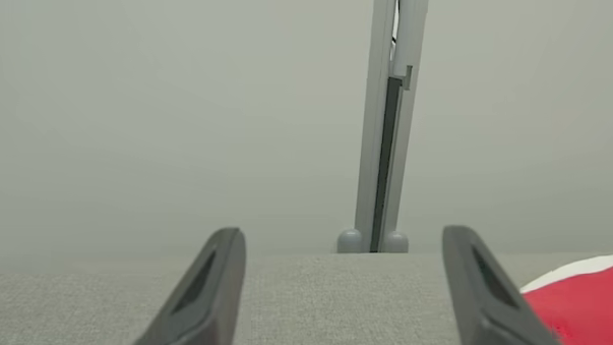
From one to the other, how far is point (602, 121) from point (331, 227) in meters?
0.466

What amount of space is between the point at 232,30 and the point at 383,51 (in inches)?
8.32

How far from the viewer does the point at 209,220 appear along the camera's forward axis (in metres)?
0.787

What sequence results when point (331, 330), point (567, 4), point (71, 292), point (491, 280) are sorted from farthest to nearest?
point (567, 4) > point (71, 292) > point (331, 330) > point (491, 280)

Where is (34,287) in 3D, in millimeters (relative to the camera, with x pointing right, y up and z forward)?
(-214, -91, 410)

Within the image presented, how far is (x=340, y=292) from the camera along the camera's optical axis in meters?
0.402

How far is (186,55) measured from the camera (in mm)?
705

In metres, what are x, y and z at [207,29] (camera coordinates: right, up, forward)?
(-0.128, 0.190, 0.696)

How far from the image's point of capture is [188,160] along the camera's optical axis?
2.477 ft

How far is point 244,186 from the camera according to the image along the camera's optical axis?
0.775m

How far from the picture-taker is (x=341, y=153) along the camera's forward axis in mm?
770

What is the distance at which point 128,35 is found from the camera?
0.691 m

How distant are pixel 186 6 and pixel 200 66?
7.8 cm

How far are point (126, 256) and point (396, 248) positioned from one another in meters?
0.427

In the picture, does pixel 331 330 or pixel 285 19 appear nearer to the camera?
pixel 331 330

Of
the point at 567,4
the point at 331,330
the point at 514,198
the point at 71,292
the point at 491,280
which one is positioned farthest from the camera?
the point at 514,198

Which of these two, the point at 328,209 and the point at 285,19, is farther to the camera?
the point at 328,209

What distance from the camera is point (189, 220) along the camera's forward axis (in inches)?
30.98

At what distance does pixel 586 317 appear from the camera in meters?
0.293

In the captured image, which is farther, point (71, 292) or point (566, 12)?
point (566, 12)

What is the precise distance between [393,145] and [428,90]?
0.098 meters

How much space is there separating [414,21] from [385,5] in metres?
0.046

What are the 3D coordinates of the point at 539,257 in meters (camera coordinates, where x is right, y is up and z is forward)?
(0.240, -0.088, 0.489)
